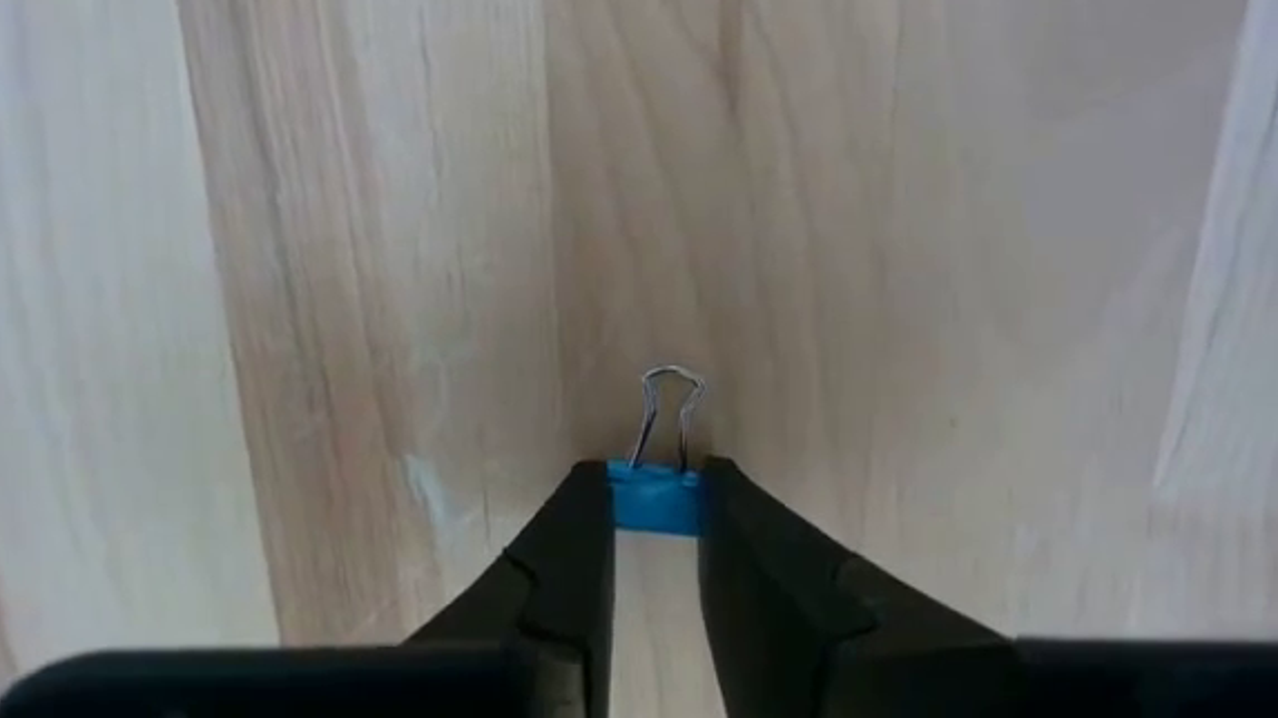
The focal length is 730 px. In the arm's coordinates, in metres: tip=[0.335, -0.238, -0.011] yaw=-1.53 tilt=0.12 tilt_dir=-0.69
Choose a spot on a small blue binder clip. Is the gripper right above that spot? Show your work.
Small blue binder clip: pixel (654, 493)
Where the gripper would land: (643, 485)
Gap right in the image: about 0.000 m
Gap up in the image: about 0.003 m
Image right, in the arm's axes = (cos(yaw), sin(yaw)) = (cos(-1.53), sin(-1.53)) = (0.041, -0.999)
Image up, in the arm's axes = (-sin(yaw), cos(yaw)) = (0.999, 0.041)
Move = gap right * image right + gap up * image up = 0.000 * (0.041, -0.999) + 0.003 * (0.999, 0.041) = (0.003, 0.000) m
Target = tip + move = (0.335, -0.238) + (0.003, 0.000) = (0.338, -0.238) m
Distance to move = sqrt(0.003^2 + 0.000^2) = 0.003 m
Lined up (within 0.02 m)? 0.003 < 0.02, so yes
